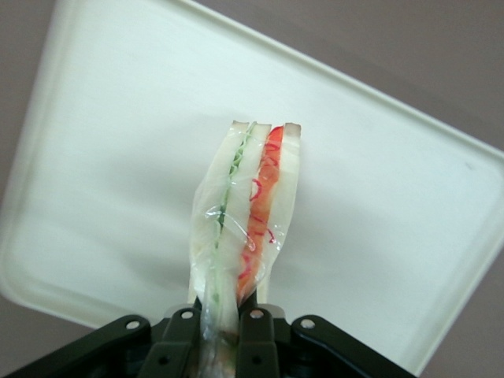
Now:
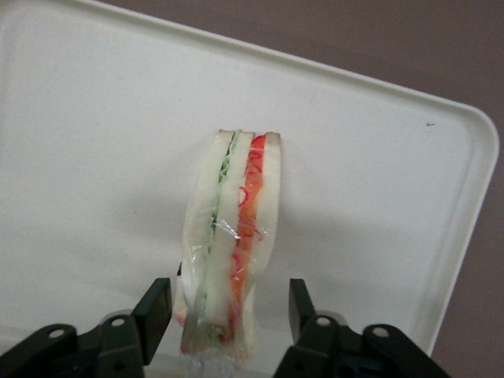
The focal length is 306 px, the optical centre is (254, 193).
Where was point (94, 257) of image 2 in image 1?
[140, 236]
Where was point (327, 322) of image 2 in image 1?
on the gripper
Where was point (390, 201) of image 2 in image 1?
[418, 230]
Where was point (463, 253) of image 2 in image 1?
[472, 286]
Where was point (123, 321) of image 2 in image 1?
on the gripper
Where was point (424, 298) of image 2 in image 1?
[427, 318]
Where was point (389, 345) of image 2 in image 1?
on the gripper
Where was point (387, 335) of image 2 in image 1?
on the gripper
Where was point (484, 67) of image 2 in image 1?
out of view
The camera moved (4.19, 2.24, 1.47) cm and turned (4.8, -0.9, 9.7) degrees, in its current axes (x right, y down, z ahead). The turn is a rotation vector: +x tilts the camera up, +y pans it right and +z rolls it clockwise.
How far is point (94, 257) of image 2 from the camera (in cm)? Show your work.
Match in image 1: (140, 236)
Lens distortion: small
Without the rotation = (140, 236) rotated by (-4.8, 0.9, -9.7) degrees = (155, 281)
Shift in x = 155 - 94 = 61 px
Pixels from centre = 155 - 254 = -99 px
Depth = (focal length * move right - pixels from centre * move ahead) / shift = (306 * 4.19 - (-99) * 1.47) / 61 = (1282.14 - (-145.53)) / 61 = 1427.67 / 61 = 23.4 cm
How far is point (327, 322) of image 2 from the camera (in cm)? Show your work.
Match in image 1: it moves with the camera, so can't triangulate
Depth ≈ 11.2 cm
